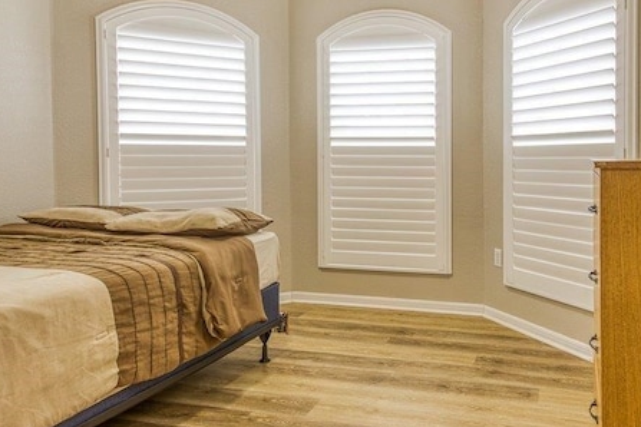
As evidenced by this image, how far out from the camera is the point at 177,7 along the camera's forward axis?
15.4ft

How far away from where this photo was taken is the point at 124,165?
15.0ft

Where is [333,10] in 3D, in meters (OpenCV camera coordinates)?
(0.09, -1.43, 5.08)

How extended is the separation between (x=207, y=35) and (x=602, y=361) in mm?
3775

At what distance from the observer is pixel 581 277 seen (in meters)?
3.85

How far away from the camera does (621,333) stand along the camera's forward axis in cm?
169

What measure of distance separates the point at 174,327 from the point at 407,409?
106cm

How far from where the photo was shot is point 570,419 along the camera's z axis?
2.94 meters

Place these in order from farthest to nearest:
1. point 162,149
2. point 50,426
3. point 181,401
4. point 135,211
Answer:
point 162,149 → point 135,211 → point 181,401 → point 50,426

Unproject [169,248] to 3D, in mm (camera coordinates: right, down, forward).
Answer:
(-642, 150, 3075)

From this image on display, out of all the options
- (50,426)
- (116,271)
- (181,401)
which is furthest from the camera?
(181,401)

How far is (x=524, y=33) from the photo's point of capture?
4269mm

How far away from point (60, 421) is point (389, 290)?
318 centimetres

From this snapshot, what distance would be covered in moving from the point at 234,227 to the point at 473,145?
6.72ft

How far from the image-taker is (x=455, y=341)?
4.21 meters

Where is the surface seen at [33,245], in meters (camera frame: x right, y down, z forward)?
(-1.25, 0.14, 3.14)

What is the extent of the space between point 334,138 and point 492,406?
253 centimetres

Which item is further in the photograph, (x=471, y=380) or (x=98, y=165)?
(x=98, y=165)

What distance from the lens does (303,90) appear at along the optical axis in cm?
518

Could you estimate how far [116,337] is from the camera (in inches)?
96.8

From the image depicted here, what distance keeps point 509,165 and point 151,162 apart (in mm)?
2277

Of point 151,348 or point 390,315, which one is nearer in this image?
point 151,348

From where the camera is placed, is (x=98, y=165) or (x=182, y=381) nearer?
(x=182, y=381)
